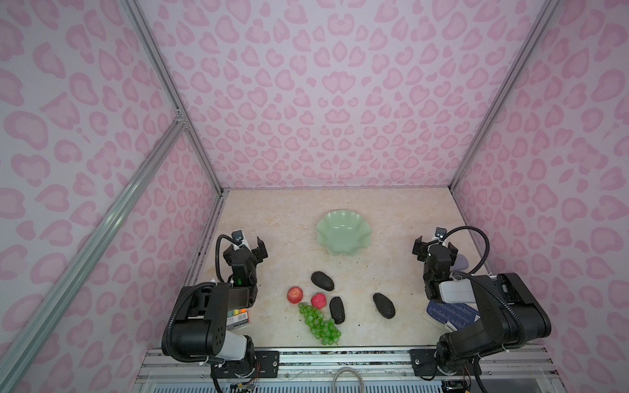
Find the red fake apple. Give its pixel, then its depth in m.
(295, 294), 0.846 m
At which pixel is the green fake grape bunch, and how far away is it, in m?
(326, 331), 0.760 m
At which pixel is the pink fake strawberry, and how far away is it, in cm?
(318, 301), 83.0 cm
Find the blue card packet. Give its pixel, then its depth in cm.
(454, 316), 82.1 cm
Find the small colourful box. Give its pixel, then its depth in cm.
(238, 317), 82.9 cm
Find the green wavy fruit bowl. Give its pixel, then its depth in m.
(341, 232), 1.055 m
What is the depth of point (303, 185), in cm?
126.5
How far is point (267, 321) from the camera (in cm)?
83.6
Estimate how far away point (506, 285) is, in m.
0.527
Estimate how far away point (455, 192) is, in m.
1.260
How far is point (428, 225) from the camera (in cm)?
109.2
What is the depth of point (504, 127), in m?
0.921
